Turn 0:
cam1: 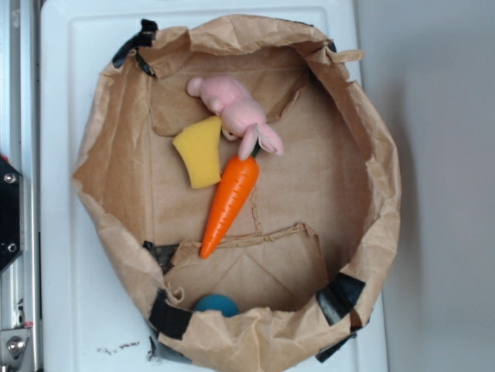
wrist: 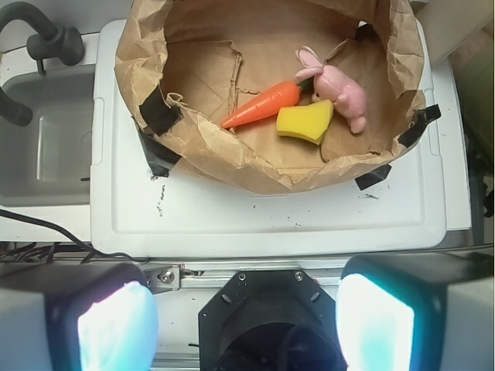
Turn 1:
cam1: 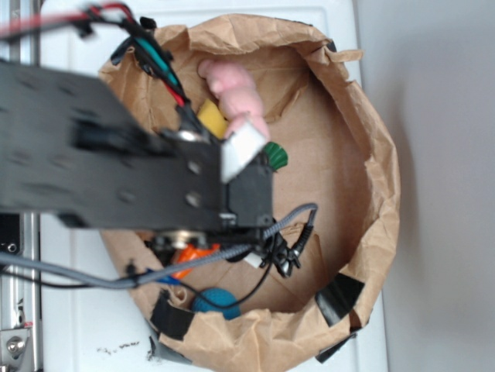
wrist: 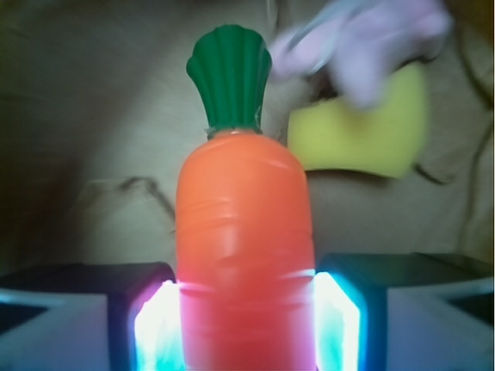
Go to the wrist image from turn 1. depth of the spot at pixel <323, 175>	0.13 meters
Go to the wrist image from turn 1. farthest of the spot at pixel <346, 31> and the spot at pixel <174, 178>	the spot at pixel <174, 178>
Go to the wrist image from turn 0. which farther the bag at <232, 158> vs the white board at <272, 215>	the white board
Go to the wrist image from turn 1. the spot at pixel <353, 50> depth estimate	0.09 meters
